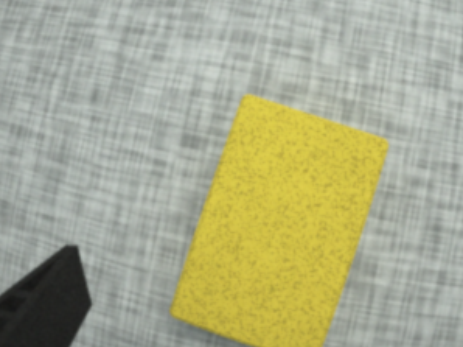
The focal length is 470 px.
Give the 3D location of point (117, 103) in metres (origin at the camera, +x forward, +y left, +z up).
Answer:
(0.245, 0.062, 0.037)

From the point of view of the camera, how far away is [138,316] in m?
0.236

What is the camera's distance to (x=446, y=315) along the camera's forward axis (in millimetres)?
215

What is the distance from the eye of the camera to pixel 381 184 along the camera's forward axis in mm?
224

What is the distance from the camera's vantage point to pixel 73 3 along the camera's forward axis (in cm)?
25.4

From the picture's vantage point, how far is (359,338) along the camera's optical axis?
0.723 ft

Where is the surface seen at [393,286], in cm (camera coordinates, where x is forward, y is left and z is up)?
(22.0, -8.0, -5.8)

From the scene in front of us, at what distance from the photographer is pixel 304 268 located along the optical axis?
0.197 m

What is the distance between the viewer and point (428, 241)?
21.9 centimetres

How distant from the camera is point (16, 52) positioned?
0.842 feet

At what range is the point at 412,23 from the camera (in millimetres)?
227
